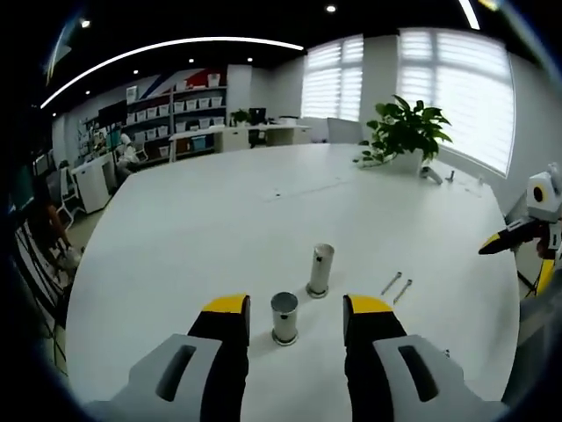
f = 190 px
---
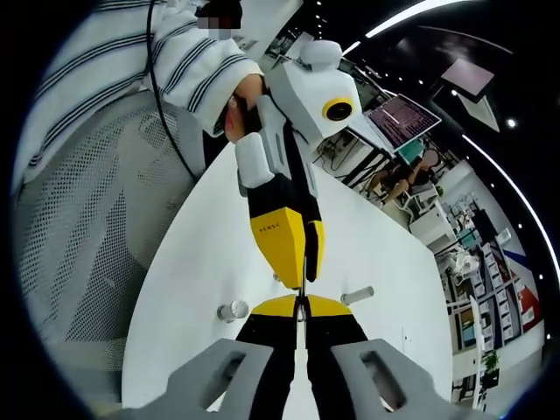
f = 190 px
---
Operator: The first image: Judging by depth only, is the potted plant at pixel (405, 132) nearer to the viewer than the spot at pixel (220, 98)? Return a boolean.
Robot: true
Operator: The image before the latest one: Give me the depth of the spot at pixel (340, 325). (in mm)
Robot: 164mm
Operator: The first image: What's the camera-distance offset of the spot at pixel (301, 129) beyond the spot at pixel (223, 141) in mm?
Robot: 578mm
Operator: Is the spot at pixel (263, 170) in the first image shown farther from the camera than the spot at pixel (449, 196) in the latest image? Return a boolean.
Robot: false
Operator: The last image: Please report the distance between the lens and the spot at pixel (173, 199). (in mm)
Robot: 255mm
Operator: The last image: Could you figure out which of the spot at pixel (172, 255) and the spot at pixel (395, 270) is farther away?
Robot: the spot at pixel (395, 270)
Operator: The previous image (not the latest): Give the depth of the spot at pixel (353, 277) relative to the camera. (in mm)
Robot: 225mm
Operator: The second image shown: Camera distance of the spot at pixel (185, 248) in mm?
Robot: 223mm
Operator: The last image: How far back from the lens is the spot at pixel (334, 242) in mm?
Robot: 405mm
